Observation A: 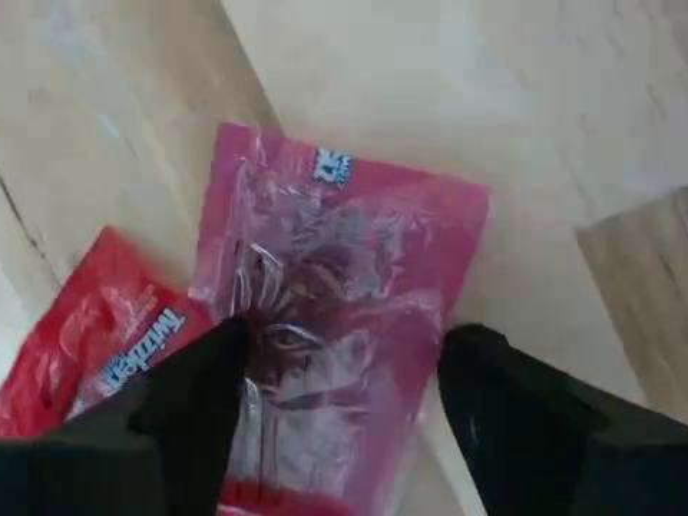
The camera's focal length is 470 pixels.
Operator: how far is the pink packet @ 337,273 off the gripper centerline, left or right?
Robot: left 0.3 cm
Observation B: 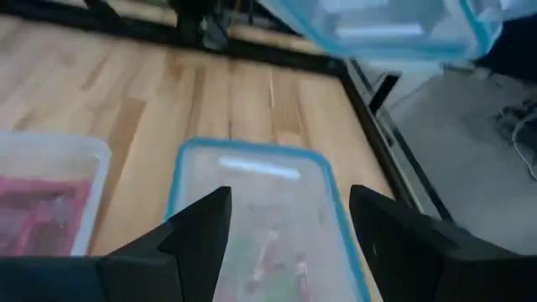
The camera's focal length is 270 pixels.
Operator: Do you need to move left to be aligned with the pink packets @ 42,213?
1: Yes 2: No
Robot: 1: Yes
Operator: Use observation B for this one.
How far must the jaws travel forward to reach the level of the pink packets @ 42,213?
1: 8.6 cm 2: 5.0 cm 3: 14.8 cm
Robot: 3: 14.8 cm
